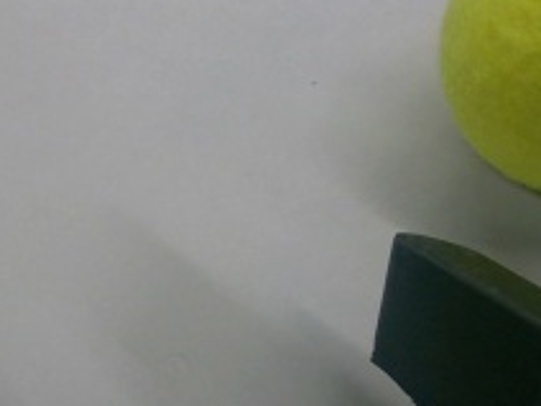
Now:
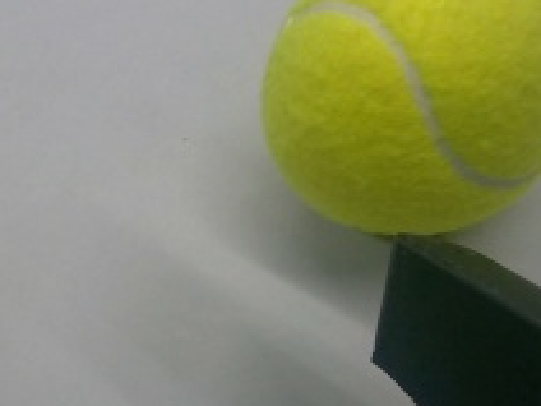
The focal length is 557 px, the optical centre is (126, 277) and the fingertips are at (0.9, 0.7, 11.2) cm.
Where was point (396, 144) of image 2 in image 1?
out of view
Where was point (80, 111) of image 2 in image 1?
[191, 46]
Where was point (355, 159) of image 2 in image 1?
out of view
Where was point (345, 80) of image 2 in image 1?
out of view
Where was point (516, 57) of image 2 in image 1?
out of view
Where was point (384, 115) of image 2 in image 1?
out of view
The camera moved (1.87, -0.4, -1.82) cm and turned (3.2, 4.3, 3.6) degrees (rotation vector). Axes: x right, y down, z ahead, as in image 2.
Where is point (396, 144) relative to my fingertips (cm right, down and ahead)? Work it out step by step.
Same point in image 1: out of view, so can't triangulate
Depth by eye ≈ 10.5 cm
Right of the camera = (x - centre x) · depth / focal length = (396 - 126) · 10.5 / 557 = 5.1 cm
Down from the camera = (y - centre y) · depth / focal length = (144 - 277) · 10.5 / 557 = -2.5 cm
From the fingertips = (right, down, depth) - fingertips = (5.1, -2.5, 10.5) - (0.9, 0.7, 11.2) = (4.2, -3.2, -0.7) cm
Between the fingers? no
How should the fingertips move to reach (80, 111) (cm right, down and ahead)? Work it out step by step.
Same point in image 1: (191, 46)
Lens distortion: small
Without the rotation = (191, 46) rotated by (-3.2, -4.3, -3.6) degrees = (135, 80)
Disparity in x = 135 - 80 = 55 px
Pixels from centre = 135 - 126 = 9 px
Depth = (focal length · move right - pixels from centre · move ahead) / disparity = (557 · 1.87 - 9 · (-1.82)) / 55 = (1041.59 - (-16.38)) / 55 = 1057.97 / 55 = 19.2 cm
Right of the camera = (x - centre x) · depth / focal length = (80 - 126) · 19.2 / 557 = -1.6 cm
Down from the camera = (y - centre y) · depth / focal length = (111 - 277) · 19.2 / 557 = -5.7 cm
From the fingertips = (right, down, depth) - fingertips = (-1.6, -5.7, 19.2) - (0.9, 0.7, 11.2) = (-2.5, -6.4, 8.0) cm
Between the fingers? no
